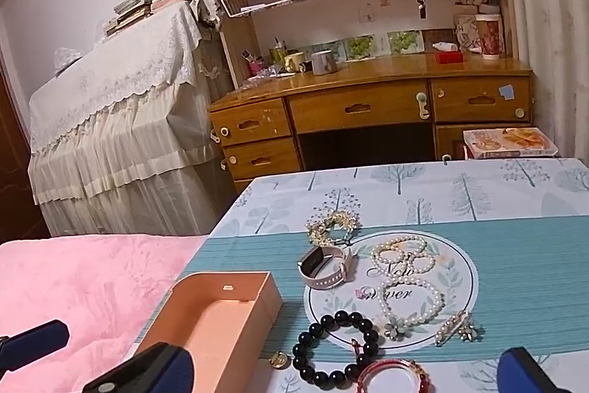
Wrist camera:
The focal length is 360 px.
In reality, the pink watch at (309, 264) is 2.6 in wide.
In camera coordinates, the pink watch at (309, 264) has a depth of 18.0 in.
Comparing how far the peach box at (220, 315) and the jewelry at (365, 353) are from the camera, the nearer is the jewelry.
